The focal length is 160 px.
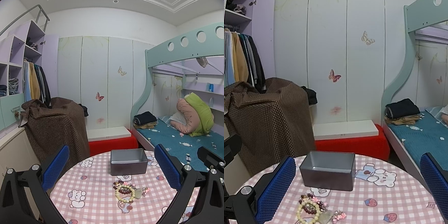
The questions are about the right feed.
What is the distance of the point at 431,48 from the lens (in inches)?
57.65

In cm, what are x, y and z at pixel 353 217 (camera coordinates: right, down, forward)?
(3.4, 24.7, 30.7)

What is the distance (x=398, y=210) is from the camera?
1.000 feet

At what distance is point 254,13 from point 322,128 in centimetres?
146.5

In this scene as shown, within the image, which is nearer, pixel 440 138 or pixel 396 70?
pixel 440 138

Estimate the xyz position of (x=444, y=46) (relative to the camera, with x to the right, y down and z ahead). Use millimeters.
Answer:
(1276, -798, 1441)

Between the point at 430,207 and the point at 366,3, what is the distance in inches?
69.17

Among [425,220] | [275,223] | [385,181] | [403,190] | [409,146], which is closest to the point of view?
[425,220]

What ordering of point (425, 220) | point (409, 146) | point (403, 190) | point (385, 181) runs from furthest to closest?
point (409, 146) > point (385, 181) > point (403, 190) > point (425, 220)

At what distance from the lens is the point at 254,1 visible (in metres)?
1.23

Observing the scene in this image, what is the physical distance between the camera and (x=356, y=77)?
1.61 metres

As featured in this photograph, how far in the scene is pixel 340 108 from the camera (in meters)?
1.72

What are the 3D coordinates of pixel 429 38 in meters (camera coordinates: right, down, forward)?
(1.031, -0.842, 1.411)

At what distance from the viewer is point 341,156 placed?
18.48 inches

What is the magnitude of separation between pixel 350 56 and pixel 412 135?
3.226ft

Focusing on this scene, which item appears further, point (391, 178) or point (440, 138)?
point (440, 138)

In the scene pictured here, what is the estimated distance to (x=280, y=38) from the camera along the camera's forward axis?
4.842 ft

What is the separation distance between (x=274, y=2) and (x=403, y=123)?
1.86 m

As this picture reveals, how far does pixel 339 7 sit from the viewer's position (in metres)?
1.38

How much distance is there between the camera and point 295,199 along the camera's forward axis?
0.38 meters

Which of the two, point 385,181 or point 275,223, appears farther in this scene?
point 385,181

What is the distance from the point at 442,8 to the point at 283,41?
1496 mm

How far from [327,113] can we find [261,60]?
3.021 ft
